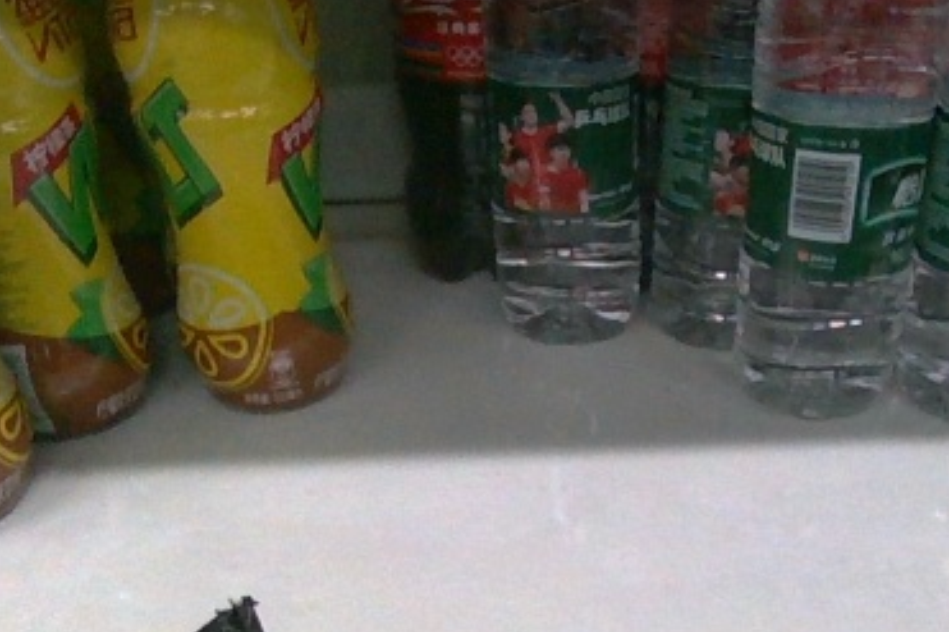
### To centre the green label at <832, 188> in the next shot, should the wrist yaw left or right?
right

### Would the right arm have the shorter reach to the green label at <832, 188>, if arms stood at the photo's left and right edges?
yes

